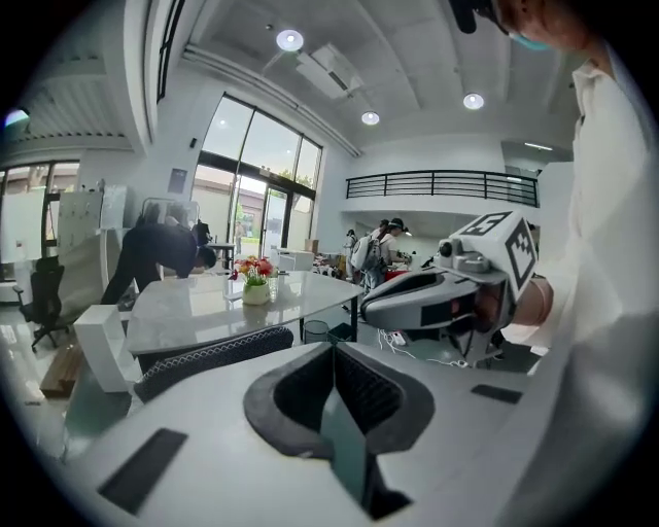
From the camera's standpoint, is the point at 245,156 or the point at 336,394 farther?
the point at 245,156

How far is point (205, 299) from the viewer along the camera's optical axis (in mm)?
536

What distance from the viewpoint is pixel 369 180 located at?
207.19 inches

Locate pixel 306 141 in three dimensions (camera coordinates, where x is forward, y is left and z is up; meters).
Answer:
(4.396, 0.871, 4.099)

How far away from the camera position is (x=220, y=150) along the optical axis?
2.680 meters

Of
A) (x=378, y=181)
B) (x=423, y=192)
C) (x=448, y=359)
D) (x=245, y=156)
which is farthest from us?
(x=378, y=181)

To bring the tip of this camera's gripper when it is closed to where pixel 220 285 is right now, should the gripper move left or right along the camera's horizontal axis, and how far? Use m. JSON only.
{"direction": "left", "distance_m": 0.598}

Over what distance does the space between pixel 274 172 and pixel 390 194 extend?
3.700m

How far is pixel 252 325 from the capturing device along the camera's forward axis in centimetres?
44.1

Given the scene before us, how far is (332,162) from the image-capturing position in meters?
5.066

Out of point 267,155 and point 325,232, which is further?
point 325,232

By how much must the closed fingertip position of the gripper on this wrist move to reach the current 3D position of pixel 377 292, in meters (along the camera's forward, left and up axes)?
(0.061, -0.043, 0.020)

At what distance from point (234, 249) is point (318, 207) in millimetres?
2943

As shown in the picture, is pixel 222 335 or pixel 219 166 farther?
pixel 219 166

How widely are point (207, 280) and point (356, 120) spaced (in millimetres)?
6462

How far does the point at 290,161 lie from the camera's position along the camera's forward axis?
164.02 inches

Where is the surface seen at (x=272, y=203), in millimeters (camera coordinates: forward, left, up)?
(4075, 1693, 1707)

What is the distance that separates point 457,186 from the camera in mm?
3468

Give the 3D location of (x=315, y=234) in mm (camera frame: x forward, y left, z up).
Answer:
(5092, 555, 979)

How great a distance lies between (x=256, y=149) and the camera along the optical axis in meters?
3.333

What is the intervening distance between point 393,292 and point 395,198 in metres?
5.309

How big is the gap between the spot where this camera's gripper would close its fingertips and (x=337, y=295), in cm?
73.9

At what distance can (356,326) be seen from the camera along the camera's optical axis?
3.505 ft

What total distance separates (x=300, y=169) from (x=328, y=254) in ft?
9.733

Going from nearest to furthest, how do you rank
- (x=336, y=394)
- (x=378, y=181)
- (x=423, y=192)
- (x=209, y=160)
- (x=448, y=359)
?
(x=336, y=394)
(x=448, y=359)
(x=209, y=160)
(x=423, y=192)
(x=378, y=181)

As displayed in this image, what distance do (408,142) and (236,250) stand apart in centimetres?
635.3

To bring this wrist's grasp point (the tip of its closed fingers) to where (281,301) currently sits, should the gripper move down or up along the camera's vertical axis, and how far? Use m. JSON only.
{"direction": "down", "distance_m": 0.115}
